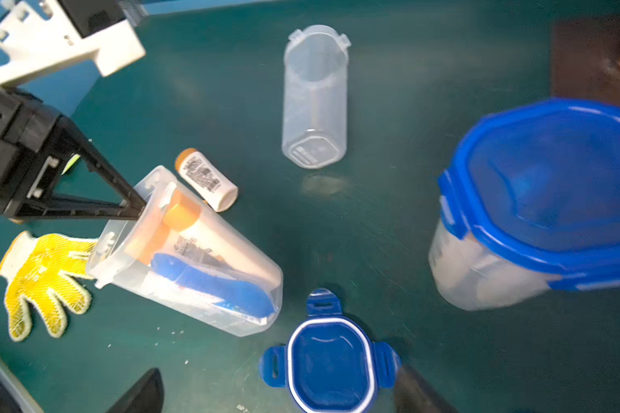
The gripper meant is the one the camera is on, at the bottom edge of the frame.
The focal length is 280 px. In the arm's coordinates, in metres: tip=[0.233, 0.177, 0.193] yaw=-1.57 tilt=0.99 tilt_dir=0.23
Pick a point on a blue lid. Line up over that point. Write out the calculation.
Blue lid: at (331, 382)
Going straight down, the gripper lands at: (338, 387)
Offset right in the picture ≈ -0.006 m
Offset up in the picture ≈ 0.004 m
Picture right, in the arm's axes = (cos(yaw), sin(yaw)) = (cos(-1.57), sin(-1.57)) = (0.001, -1.000)
Picture up, in the arm's axes = (-sin(yaw), cos(yaw)) = (1.000, 0.001)
Move = offset right * picture right + offset up * picture up = -0.006 * (0.001, -1.000) + 0.004 * (1.000, 0.001) = (0.004, 0.006) m
New position = tip + move = (0.233, 0.177) + (0.004, 0.006) = (0.237, 0.183) m
Length of the move = sqrt(0.004^2 + 0.006^2) = 0.007 m
Lined up already (within 0.02 m)? 0.007 < 0.02, so yes
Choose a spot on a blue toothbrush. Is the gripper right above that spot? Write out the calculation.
Blue toothbrush: at (219, 283)
Going straight down, the gripper lands at: (338, 387)
Offset right in the picture ≈ -0.074 m
Offset up in the picture ≈ 0.067 m
Picture right, in the arm's axes = (cos(yaw), sin(yaw)) = (cos(-1.57), sin(-1.57)) = (0.001, -1.000)
Picture up, in the arm's axes = (-sin(yaw), cos(yaw)) = (1.000, 0.001)
Move = offset right * picture right + offset up * picture up = -0.074 * (0.001, -1.000) + 0.067 * (1.000, 0.001) = (0.067, 0.074) m
New position = tip + move = (0.233, 0.177) + (0.067, 0.074) = (0.300, 0.251) m
Length of the move = sqrt(0.067^2 + 0.074^2) = 0.100 m
Lined up (within 0.02 m)? 0.100 >= 0.02, so no
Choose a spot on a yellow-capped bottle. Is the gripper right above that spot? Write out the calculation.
Yellow-capped bottle: at (182, 214)
Going straight down, the gripper lands at: (338, 387)
Offset right in the picture ≈ -0.081 m
Offset up in the picture ≈ 0.099 m
Picture right, in the arm's axes = (cos(yaw), sin(yaw)) = (cos(-1.57), sin(-1.57)) = (0.001, -1.000)
Picture up, in the arm's axes = (-sin(yaw), cos(yaw)) = (1.000, 0.001)
Move = offset right * picture right + offset up * picture up = -0.081 * (0.001, -1.000) + 0.099 * (1.000, 0.001) = (0.099, 0.081) m
New position = tip + move = (0.233, 0.177) + (0.099, 0.081) = (0.332, 0.258) m
Length of the move = sqrt(0.099^2 + 0.081^2) = 0.128 m
Lined up (within 0.02 m)? 0.128 >= 0.02, so no
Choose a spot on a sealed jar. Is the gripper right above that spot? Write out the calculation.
Sealed jar: at (541, 204)
Going straight down, the gripper lands at: (338, 387)
Offset right in the picture ≈ 0.119 m
Offset up in the picture ≈ 0.073 m
Picture right, in the arm's axes = (cos(yaw), sin(yaw)) = (cos(-1.57), sin(-1.57)) = (0.001, -1.000)
Picture up, in the arm's axes = (-sin(yaw), cos(yaw)) = (1.000, 0.001)
Move = offset right * picture right + offset up * picture up = 0.119 * (0.001, -1.000) + 0.073 * (1.000, 0.001) = (0.073, -0.119) m
New position = tip + move = (0.233, 0.177) + (0.073, -0.119) = (0.306, 0.058) m
Length of the move = sqrt(0.073^2 + (-0.119)^2) = 0.140 m
Lined up (within 0.02 m)? 0.140 >= 0.02, so no
